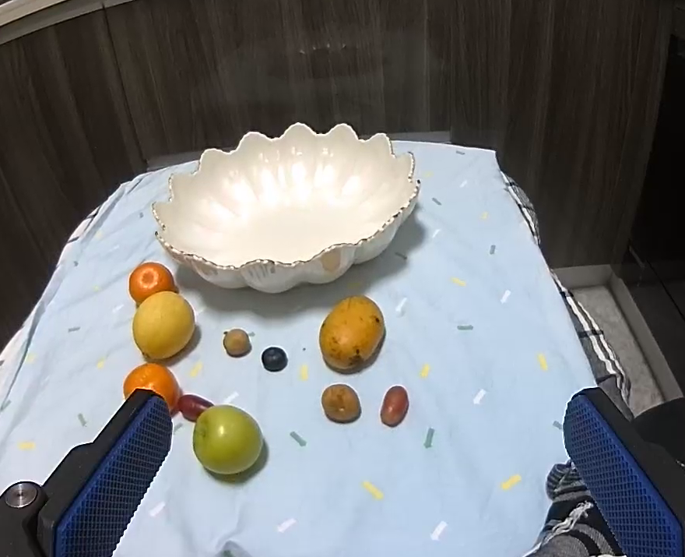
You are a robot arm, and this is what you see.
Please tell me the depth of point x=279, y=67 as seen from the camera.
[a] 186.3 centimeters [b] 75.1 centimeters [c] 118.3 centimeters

b

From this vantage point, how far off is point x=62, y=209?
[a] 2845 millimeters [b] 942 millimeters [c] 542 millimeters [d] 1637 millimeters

b

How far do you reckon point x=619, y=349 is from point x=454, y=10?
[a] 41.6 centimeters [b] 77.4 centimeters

b

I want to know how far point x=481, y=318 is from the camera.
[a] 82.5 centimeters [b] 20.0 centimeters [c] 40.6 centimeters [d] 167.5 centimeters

c

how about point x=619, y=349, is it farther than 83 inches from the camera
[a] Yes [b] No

b

